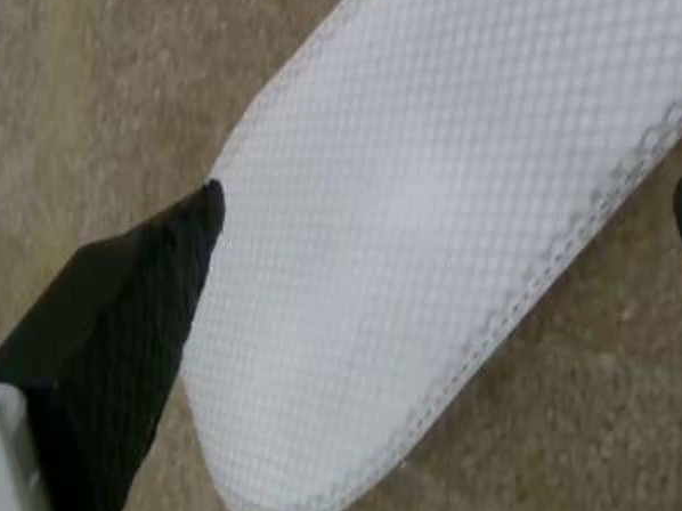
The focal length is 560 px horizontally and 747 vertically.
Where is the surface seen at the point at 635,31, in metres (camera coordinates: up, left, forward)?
(0.044, -0.076, 0.134)

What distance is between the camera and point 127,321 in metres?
0.09

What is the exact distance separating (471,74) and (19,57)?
0.926 feet

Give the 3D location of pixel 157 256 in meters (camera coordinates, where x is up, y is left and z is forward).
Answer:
(0.000, 0.031, 0.100)

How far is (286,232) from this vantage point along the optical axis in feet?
0.67

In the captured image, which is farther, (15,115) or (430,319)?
(15,115)

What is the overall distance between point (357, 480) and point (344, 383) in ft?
0.07

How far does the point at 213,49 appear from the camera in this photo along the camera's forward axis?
0.776 feet

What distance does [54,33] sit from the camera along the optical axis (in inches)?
12.25

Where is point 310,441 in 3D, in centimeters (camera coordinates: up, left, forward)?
(-4.7, 0.9, 19.3)

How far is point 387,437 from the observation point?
17.6cm

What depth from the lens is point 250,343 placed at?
0.693 feet

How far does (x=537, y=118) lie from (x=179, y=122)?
160mm

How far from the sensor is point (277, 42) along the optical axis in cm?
21.5

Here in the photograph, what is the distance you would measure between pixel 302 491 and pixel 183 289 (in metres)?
0.10

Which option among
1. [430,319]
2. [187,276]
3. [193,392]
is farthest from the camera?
[193,392]

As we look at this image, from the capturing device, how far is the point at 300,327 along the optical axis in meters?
0.20

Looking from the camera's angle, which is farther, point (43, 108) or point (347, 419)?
point (43, 108)

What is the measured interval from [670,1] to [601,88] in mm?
23

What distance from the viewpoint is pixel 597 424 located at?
0.479 ft

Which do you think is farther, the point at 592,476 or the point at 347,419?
the point at 347,419

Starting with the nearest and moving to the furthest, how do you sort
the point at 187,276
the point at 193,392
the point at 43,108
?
1. the point at 187,276
2. the point at 193,392
3. the point at 43,108
